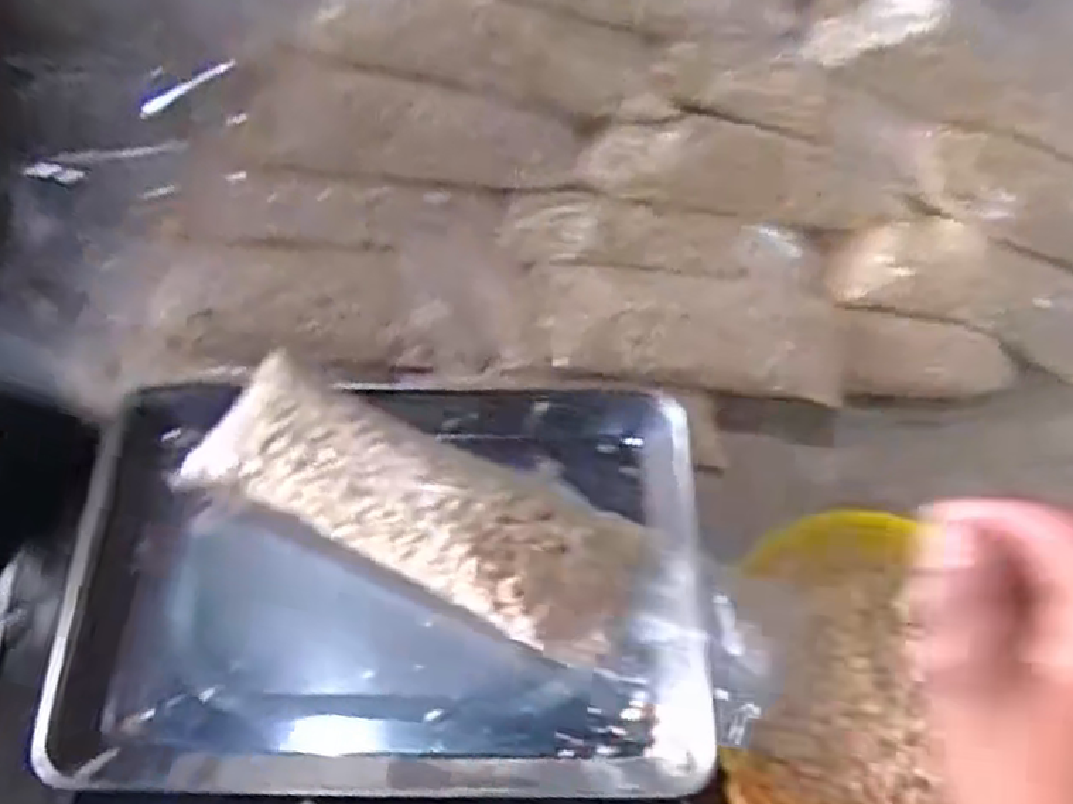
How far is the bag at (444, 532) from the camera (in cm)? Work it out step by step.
Edges: (220, 417), (643, 615)
Actual size ≈ 25.1 cm
Size in pixels = √((643 - 220)² + (615 - 417)²) = 467 px
Focal length ≈ 1010 px
Distance from the camera = focal length × actual size / size in pixels = 1010 × 25.1 / 467 = 54.3 cm
